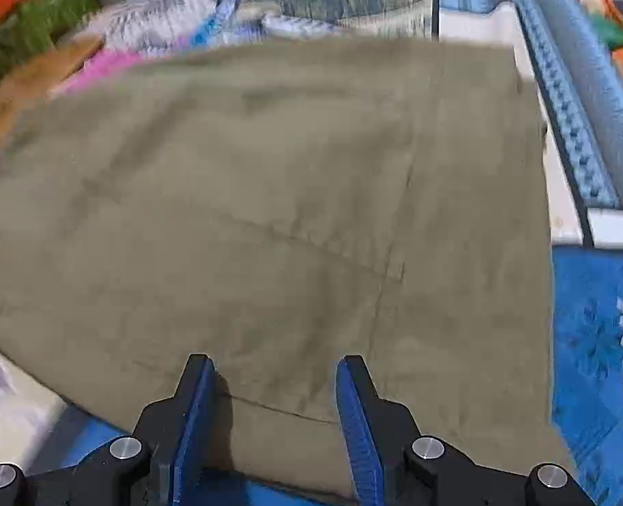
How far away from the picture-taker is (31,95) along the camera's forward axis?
647 millimetres

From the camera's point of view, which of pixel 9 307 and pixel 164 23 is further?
pixel 164 23

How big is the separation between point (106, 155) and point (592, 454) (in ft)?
0.849

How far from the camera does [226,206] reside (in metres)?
0.170

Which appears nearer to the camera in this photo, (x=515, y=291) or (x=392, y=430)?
(x=392, y=430)

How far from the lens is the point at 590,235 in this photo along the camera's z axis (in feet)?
0.638

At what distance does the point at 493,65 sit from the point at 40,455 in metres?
0.356

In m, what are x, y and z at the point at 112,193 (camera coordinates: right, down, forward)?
(-0.090, -0.028, 0.176)

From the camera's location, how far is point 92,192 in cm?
17.7

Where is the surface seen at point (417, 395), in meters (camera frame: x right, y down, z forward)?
(0.036, 0.047, 0.133)

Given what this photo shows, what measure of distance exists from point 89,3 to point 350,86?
1759 mm

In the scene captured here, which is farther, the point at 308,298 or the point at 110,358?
the point at 308,298

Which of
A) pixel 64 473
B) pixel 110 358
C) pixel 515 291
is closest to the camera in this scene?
pixel 64 473

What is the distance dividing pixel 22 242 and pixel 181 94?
0.391 feet

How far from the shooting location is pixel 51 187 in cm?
18.3

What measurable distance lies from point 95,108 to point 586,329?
0.943 feet

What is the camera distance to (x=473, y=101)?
253 millimetres

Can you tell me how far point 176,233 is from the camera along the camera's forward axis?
0.161 meters

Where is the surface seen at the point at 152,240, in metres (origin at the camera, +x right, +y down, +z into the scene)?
(-0.063, -0.005, 0.158)

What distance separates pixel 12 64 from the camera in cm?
125.0

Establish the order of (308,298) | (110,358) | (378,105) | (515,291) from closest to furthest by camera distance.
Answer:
(110,358), (308,298), (515,291), (378,105)

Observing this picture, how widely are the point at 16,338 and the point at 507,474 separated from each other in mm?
164

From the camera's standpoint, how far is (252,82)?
0.768ft
